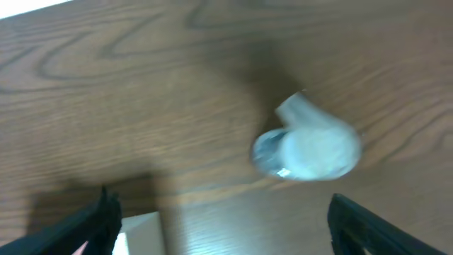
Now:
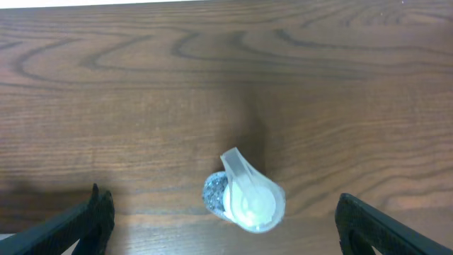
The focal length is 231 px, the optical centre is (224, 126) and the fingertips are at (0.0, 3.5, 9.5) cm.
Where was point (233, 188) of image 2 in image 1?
[297, 139]
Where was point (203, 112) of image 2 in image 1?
[230, 82]
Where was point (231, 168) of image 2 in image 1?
[295, 114]
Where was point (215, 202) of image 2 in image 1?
[269, 163]
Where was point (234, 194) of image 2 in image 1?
[298, 145]
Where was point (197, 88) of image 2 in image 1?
[221, 58]
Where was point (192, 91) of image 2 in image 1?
[216, 61]
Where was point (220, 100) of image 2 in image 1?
[245, 65]
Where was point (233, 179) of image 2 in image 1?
[298, 128]
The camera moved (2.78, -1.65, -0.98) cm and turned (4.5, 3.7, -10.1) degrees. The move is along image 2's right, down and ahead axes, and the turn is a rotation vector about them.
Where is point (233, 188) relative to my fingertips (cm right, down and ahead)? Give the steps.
Same point in image 1: (297, 139)
Lens distortion: small
With the camera's turn undone = (297, 139) rotated by (-4.5, -3.7, 10.1) degrees = (277, 168)
Disparity in x = 277 − 233 = 44 px
Pixels from centre = 277 − 224 = 53 px
Depth = (focal length × move right − pixels from centre × move ahead) ÷ disparity = (231 × 2.78 − 53 × (-0.98)) ÷ 44 = (642.18 − (-51.94)) ÷ 44 = 694.12 ÷ 44 = 15.8 cm
Right of the camera = (x − centre x) × depth ÷ focal length = (233 − 224) × 15.8 ÷ 231 = 0.6 cm
Down from the camera = (y − centre y) × depth ÷ focal length = (188 − 126) × 15.8 ÷ 231 = 4.2 cm
From the fingertips = (right, down, depth) − fingertips = (0.6, 4.2, 15.8) − (0.0, 3.5, 9.5) = (0.6, 0.7, 6.3) cm
Would the fingertips close on that exact spot? no
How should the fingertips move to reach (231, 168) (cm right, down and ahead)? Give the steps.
Same point in image 1: (295, 114)
Lens distortion: small
With the camera's turn undone = (295, 114) rotated by (-4.5, -3.7, 10.1) degrees = (279, 143)
Disparity in x = 279 − 231 = 48 px
Pixels from centre = 279 − 224 = 55 px
Depth = (focal length × move right − pixels from centre × move ahead) ÷ disparity = (231 × 2.78 − 55 × (-0.98)) ÷ 48 = (642.18 − (-53.9)) ÷ 48 = 696.08 ÷ 48 = 14.5 cm
Right of the camera = (x − centre x) × depth ÷ focal length = (231 − 224) × 14.5 ÷ 231 = 0.4 cm
Down from the camera = (y − centre y) × depth ÷ focal length = (168 − 126) × 14.5 ÷ 231 = 2.6 cm
From the fingertips = (right, down, depth) − fingertips = (0.4, 2.6, 14.5) − (0.0, 3.5, 9.5) = (0.4, -0.9, 5.0) cm
Would the fingertips close on that exact spot? no
